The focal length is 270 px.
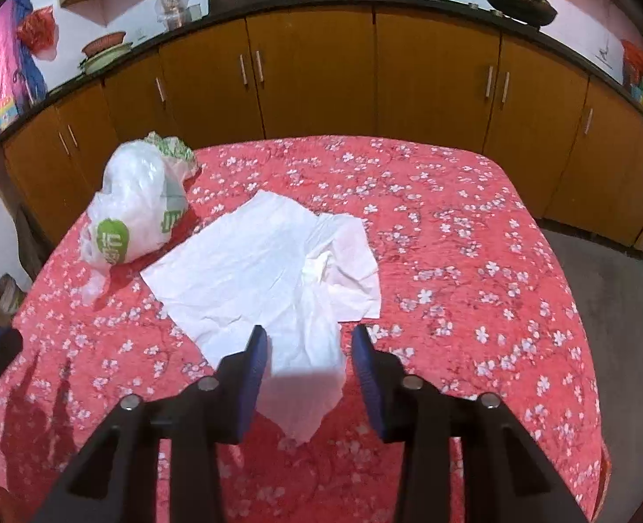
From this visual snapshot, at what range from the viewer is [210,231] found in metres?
0.201

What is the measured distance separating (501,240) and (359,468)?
0.192 m

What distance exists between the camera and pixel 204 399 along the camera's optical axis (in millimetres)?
67

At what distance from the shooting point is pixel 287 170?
0.848ft

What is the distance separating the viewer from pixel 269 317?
0.482 feet

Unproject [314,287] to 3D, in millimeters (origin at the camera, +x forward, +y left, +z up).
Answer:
(138, 4, -13)

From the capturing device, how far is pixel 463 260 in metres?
0.172

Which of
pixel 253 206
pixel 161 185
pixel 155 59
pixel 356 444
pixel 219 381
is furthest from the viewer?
pixel 155 59

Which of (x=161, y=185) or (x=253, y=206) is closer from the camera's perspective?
(x=161, y=185)

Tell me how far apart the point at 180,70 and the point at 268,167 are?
2.821 ft

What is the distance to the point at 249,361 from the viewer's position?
0.092m

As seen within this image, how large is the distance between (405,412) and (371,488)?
0.202ft

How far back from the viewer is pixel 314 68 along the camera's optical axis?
2.191ft

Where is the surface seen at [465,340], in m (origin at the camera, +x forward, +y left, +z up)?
(0.134, -0.084, -0.045)

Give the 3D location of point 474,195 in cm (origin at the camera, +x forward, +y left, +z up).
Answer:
(22.2, -14.7, 6.3)

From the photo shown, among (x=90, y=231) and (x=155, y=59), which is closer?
(x=90, y=231)

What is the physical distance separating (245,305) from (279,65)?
0.827 metres

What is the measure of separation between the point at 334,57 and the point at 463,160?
2.035 ft

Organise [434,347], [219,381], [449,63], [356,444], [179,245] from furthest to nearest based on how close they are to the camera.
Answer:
[449,63], [179,245], [434,347], [356,444], [219,381]

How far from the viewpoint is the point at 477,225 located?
19.6 cm

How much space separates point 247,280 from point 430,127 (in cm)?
82.8

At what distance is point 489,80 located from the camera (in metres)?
0.551
